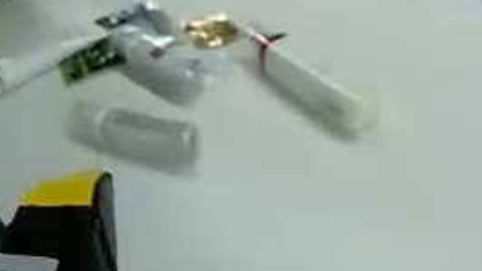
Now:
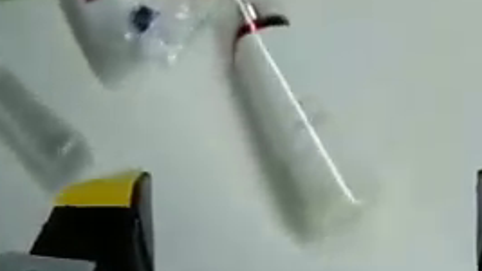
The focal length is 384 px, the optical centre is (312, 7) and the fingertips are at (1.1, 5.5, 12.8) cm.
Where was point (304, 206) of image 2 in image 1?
[341, 116]
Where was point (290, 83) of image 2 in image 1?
[305, 60]
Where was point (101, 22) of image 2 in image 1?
[171, 67]
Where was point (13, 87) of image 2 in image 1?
[132, 115]
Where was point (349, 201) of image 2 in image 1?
[368, 109]
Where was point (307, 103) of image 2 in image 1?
[316, 66]
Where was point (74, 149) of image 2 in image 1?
[193, 133]
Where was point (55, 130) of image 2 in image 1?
[178, 125]
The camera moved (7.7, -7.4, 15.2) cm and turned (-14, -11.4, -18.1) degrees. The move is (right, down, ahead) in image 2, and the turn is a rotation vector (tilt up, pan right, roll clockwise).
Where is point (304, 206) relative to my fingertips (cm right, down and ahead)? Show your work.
In image 1: (341, 116)
Lens distortion: too large to triangulate
Depth: about 18.0 cm
Right of the camera: about -0.4 cm
Down from the camera: about 10.3 cm
Offset = (right, down, depth) - fingertips = (-0.4, 10.3, 18.0) - (1.1, 5.5, 12.8) = (-1.5, 4.8, 5.2) cm
Would closing now pinch that exact spot? no
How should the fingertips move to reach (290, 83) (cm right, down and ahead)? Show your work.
In image 1: (305, 60)
Lens distortion: small
Corrected for the turn = (305, 60) rotated by (14, 11.4, 18.1) degrees = (380, -26)
Disparity in y = -26 - 83 = -109 px
Pixels from centre = -26 - 7 = -33 px
Depth = (focal length * move down - pixels from centre * move ahead) / disparity = (384 * (-7.4) - (-33) * 15.2) / (-109) = (-2841.6 - (-501.6)) / (-109) = -2340 / (-109) = 21.5 cm
Right of the camera = (x - centre x) * depth / focal length = (290 - 312) * 21.5 / 384 = -1.2 cm
Down from the camera = (y - centre y) * depth / focal length = (83 - 7) * 21.5 / 384 = 4.3 cm
Offset = (right, down, depth) - fingertips = (-1.2, 4.3, 21.5) - (1.1, 5.5, 12.8) = (-2.3, -1.2, 8.7) cm
Would closing now pinch that exact spot? no
